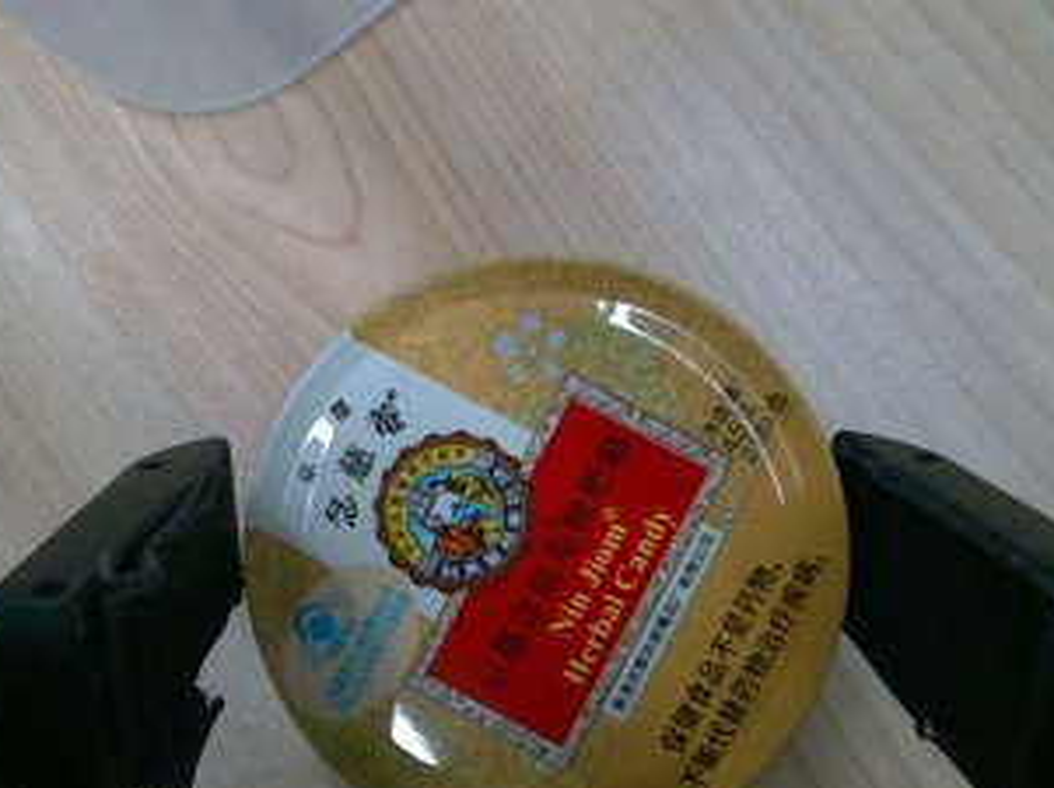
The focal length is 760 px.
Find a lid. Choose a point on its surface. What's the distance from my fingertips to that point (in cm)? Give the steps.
Where the fingertips would meet: pixel (524, 464), depth ≈ 11.2 cm
Lid: pixel (544, 572), depth ≈ 8.7 cm
Forward = object depth - fingertip depth = 8.7 - 11.2 = -2.5 cm
Right of the fingertips ≈ 0.0 cm
Down from the fingertips ≈ 1.1 cm
Straight-line distance = √(forward² + right² + down²) = √((-2.5)² + 0.0² + 1.1²) = 2.7 cm
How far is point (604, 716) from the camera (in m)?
0.086
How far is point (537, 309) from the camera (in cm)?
8.7
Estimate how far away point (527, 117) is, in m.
0.110
